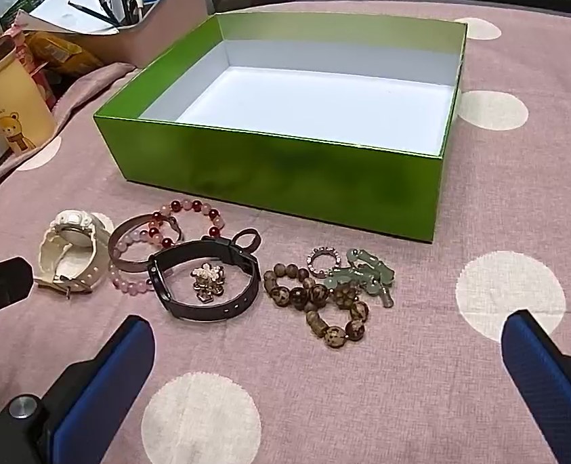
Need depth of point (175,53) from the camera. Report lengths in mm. 383
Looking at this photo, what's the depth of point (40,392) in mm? 237
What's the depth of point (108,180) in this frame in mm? 372
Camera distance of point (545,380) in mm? 79
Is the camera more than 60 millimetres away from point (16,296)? yes
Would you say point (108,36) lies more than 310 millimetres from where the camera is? yes
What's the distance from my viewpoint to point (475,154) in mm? 313
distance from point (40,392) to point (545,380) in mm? 290
